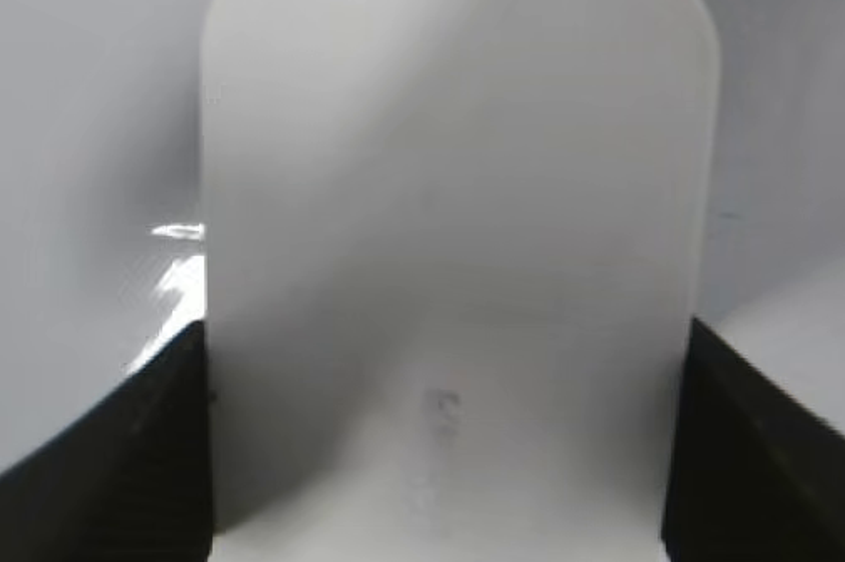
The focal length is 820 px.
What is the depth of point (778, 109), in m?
0.139
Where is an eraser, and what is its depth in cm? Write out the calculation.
Position in the image: (455, 214)
Edge pixels: (208, 277), (696, 284)
Apparent span = sqrt((696 - 208)**2 + (284 - 277)**2) = 488 px
Real span ~ 6.1 cm
Distance = focal length * real span / apparent span = 820 * 6.1 / 488 = 10.2 cm
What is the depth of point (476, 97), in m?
0.098
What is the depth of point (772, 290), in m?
0.149
